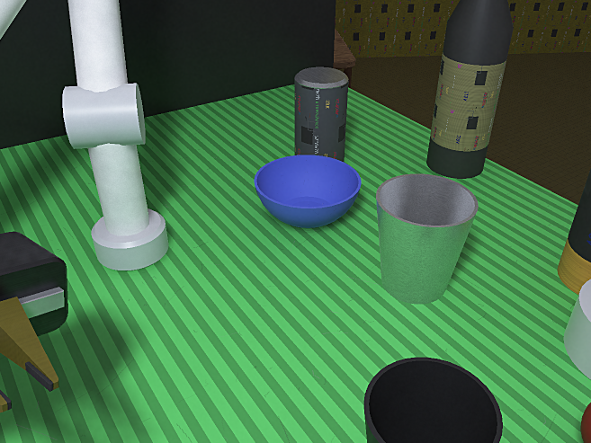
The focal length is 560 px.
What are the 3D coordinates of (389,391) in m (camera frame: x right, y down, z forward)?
(0.059, 0.107, 0.350)

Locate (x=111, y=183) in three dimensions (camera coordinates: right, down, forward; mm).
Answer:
(-167, -35, 522)

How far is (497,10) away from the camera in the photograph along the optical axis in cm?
61.2

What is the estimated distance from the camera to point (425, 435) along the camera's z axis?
374mm

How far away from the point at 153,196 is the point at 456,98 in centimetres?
38.2

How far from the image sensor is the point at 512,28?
24.82 inches

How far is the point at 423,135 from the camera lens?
828mm

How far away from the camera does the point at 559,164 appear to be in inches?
89.69

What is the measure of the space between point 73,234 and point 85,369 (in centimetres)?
20.1

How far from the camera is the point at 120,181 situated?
0.52 meters

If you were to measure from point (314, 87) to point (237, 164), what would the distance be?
0.16m

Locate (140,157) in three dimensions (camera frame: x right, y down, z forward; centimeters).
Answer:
(-20.7, -8.6, 76.4)

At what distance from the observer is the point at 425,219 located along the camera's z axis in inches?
21.58

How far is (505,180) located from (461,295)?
249 millimetres

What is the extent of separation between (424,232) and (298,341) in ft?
0.47

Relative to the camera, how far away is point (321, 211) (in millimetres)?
580

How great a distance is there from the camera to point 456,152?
0.70 metres
